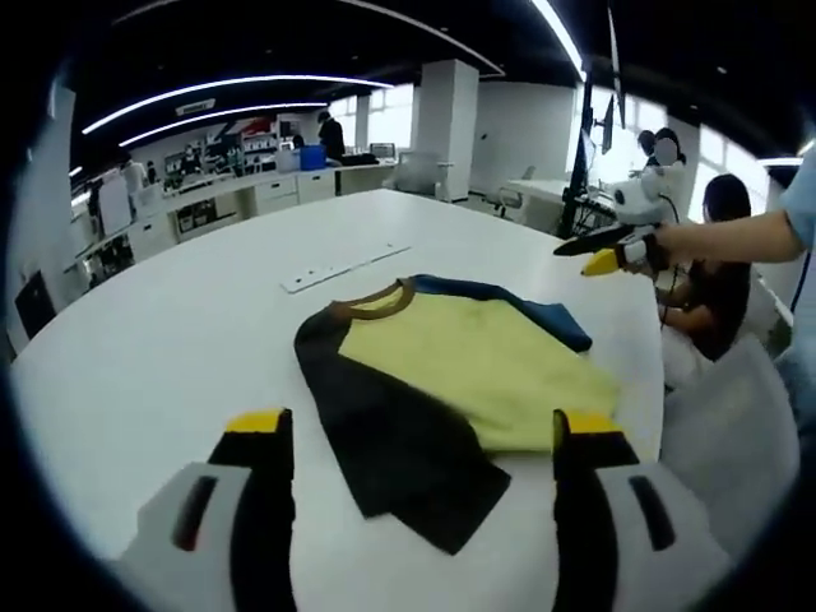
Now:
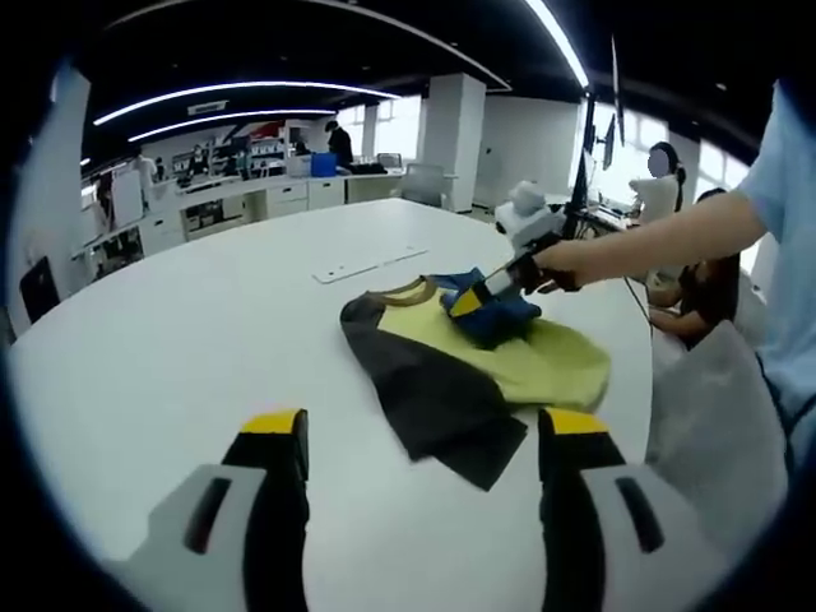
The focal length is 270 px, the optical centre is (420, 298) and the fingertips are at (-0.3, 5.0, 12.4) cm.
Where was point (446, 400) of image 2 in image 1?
[412, 447]
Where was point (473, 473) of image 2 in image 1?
[439, 534]
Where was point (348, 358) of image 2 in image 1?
[302, 390]
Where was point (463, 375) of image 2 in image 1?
[433, 415]
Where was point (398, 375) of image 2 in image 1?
[355, 416]
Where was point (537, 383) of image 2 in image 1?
[523, 423]
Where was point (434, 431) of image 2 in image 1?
[395, 484]
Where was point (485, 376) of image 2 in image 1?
[458, 417]
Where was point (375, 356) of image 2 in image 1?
[331, 390]
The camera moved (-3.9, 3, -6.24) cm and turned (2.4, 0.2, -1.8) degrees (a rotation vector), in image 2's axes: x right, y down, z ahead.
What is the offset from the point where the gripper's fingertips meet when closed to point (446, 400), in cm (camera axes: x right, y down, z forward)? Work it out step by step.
Match in image 1: (412, 447)
Lens distortion: too large to triangulate
Depth by eye: about 25.5 cm
Right of the camera: about 2.7 cm
Down from the camera: about 10.2 cm
Offset = (right, down, depth) - fingertips = (2.7, 10.2, 25.5) - (-0.3, 5.0, 12.4) = (3.0, 5.2, 13.1) cm
Would closing now pinch that exact spot? no
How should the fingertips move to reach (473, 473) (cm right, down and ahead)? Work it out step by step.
Match in image 1: (439, 534)
Lens distortion: too large to triangulate
Depth by eye: about 20.1 cm
Right of the camera: about 4.8 cm
Down from the camera: about 15.6 cm
Offset = (right, down, depth) - fingertips = (4.8, 15.6, 20.1) - (-0.3, 5.0, 12.4) = (5.1, 10.6, 7.7) cm
Would closing now pinch that exact spot? no
